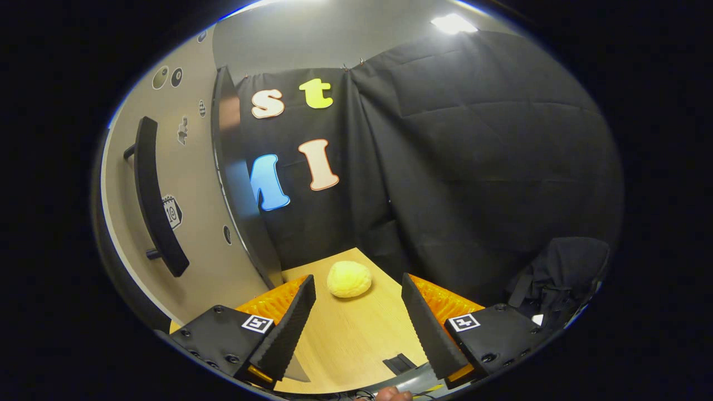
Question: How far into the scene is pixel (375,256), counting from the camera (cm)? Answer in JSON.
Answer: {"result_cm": 108.6}

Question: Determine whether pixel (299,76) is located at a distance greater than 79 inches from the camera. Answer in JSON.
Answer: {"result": false}

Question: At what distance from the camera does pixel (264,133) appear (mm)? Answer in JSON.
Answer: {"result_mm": 764}

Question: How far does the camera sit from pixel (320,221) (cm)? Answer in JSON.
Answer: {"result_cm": 93.5}

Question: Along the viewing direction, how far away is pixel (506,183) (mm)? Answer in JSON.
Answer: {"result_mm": 520}

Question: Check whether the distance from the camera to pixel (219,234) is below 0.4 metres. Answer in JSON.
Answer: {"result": true}

